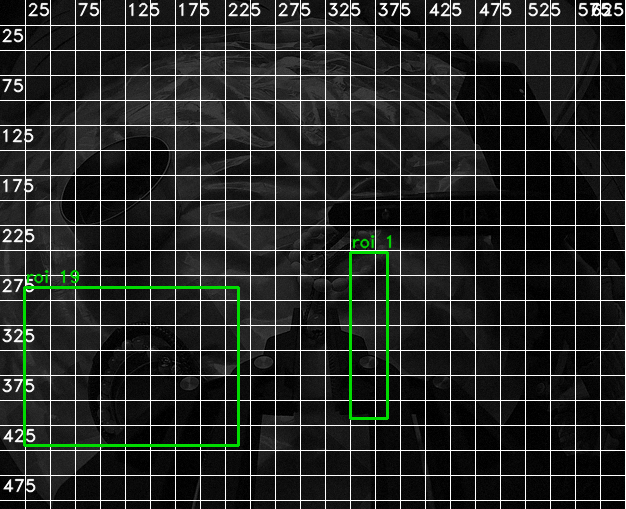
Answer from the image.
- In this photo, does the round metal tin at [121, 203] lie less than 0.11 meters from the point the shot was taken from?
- no
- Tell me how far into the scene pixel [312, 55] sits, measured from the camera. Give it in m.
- 0.425 meters
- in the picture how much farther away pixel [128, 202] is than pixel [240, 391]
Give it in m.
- 0.092 meters
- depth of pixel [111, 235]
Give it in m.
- 0.114 meters
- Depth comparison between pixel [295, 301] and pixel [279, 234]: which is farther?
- pixel [279, 234]
